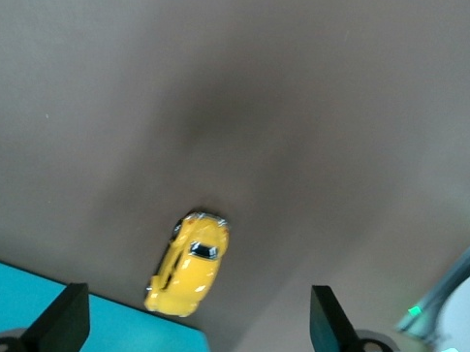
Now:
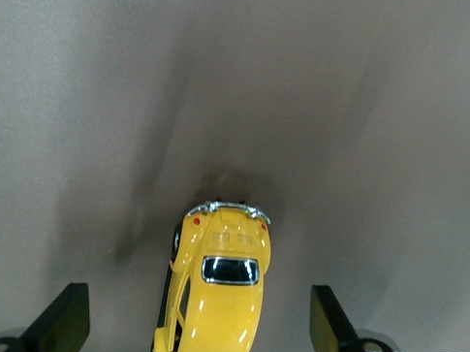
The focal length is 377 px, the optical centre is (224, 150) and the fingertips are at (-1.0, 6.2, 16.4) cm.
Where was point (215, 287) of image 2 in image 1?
[194, 258]
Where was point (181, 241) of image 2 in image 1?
[180, 231]
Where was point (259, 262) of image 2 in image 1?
[219, 249]
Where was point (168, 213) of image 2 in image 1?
[174, 214]
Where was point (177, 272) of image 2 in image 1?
[174, 247]
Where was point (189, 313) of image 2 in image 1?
[177, 270]
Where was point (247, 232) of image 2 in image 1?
[216, 232]
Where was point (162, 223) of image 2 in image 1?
[169, 218]
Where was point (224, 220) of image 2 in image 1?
[205, 224]
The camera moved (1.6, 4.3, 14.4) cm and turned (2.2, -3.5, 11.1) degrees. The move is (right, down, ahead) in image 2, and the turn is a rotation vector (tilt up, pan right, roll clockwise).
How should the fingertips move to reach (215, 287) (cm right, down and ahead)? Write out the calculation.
Same point in image 1: (194, 258)
Lens distortion: small
With the camera's turn undone = (194, 258) rotated by (-2.2, 3.5, -11.1) degrees = (240, 275)
Disparity in x = 240 - 215 = 25 px
Pixels from centre = 240 - 224 = 16 px
Depth = (focal length · move right - pixels from centre · move ahead) / disparity = (377 · 1.6 - 16 · 14.4) / 25 = (603.2 - 230.4) / 25 = 372.8 / 25 = 14.9 cm
Right of the camera = (x - centre x) · depth / focal length = (215 - 224) · 14.9 / 377 = -0.4 cm
Down from the camera = (y - centre y) · depth / focal length = (287 - 150) · 14.9 / 377 = 5.4 cm
From the fingertips = (right, down, depth) - fingertips = (-0.4, 5.4, 14.9) - (-1.0, 6.2, 16.4) = (0.6, -0.8, -1.5) cm
Between the fingers? yes
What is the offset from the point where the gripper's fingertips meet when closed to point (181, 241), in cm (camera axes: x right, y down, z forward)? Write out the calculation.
Same point in image 1: (180, 231)
Lens distortion: small
With the camera's turn undone = (180, 231) rotated by (-2.2, 3.5, -11.1) degrees = (221, 251)
Disparity in x = 221 - 181 = 40 px
Pixels from centre = 221 - 224 = -3 px
Depth = (focal length · move right - pixels from centre · move ahead) / disparity = (377 · 1.6 - (-3) · 14.4) / 40 = (603.2 - (-43.2)) / 40 = 646.4 / 40 = 16.2 cm
Right of the camera = (x - centre x) · depth / focal length = (181 - 224) · 16.2 / 377 = -1.8 cm
Down from the camera = (y - centre y) · depth / focal length = (241 - 150) · 16.2 / 377 = 3.9 cm
From the fingertips = (right, down, depth) - fingertips = (-1.8, 3.9, 16.2) - (-1.0, 6.2, 16.4) = (-0.8, -2.3, -0.2) cm
Between the fingers? no
